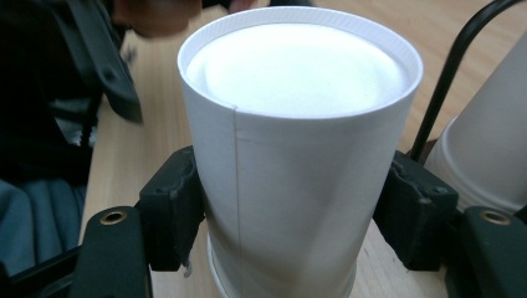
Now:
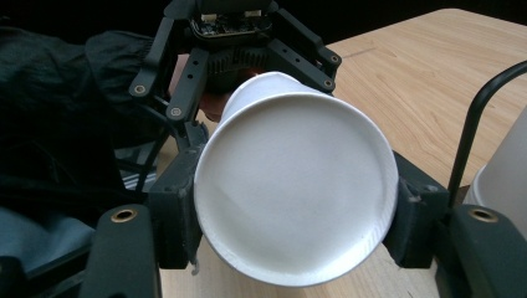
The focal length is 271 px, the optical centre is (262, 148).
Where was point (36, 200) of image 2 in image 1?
out of view
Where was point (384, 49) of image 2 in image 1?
out of view
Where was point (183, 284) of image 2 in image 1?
hidden
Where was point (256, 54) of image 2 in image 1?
moved
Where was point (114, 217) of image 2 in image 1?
on the gripper
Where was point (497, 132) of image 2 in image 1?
[468, 85]
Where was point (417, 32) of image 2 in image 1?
out of view
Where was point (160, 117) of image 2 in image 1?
moved
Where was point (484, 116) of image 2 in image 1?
[456, 68]
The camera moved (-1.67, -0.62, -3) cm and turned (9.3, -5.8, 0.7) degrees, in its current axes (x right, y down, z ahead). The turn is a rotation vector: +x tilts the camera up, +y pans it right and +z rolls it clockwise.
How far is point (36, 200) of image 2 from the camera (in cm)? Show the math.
Match in image 1: out of view, so can't triangulate
Depth by eye ≈ 27.8 cm
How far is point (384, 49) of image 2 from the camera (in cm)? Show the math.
Match in image 1: out of view, so can't triangulate
Depth by eye ≈ 47.0 cm
